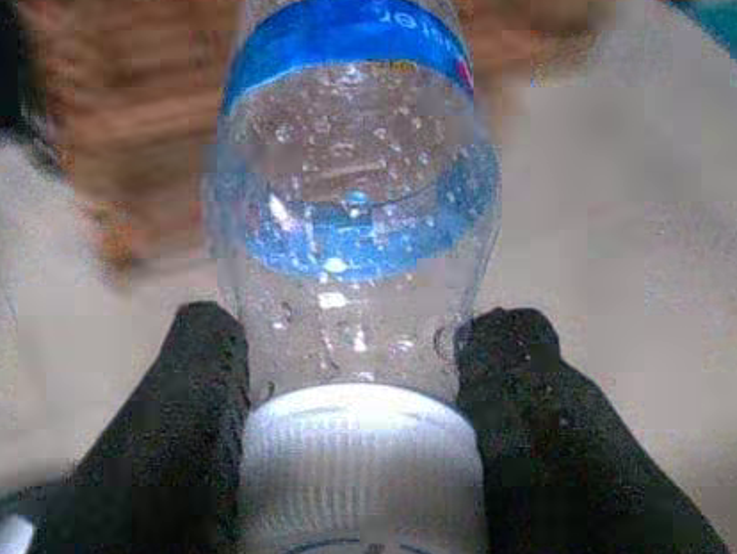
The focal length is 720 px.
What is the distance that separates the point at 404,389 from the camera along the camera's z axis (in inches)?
3.26

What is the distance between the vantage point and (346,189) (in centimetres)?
9.6

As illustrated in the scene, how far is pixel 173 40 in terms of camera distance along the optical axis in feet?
2.672

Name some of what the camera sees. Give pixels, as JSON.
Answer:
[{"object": "clear plastic bottle", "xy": [346, 216]}]

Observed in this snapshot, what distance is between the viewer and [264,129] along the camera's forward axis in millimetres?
101

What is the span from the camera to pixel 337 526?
7.3 cm

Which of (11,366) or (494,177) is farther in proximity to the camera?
(11,366)

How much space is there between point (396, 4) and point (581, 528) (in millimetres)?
81

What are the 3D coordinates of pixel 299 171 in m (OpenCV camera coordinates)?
(-0.010, -0.014, 0.098)

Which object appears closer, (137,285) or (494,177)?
(494,177)

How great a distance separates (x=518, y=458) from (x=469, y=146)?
48 mm

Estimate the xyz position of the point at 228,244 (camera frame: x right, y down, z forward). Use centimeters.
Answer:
(-2.0, -0.5, 10.1)

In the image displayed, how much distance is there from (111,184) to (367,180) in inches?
27.91

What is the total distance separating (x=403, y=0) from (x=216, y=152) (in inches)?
1.50

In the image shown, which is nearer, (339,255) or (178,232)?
(339,255)

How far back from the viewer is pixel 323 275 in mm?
92

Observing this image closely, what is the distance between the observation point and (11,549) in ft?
1.669

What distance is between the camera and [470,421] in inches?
3.51
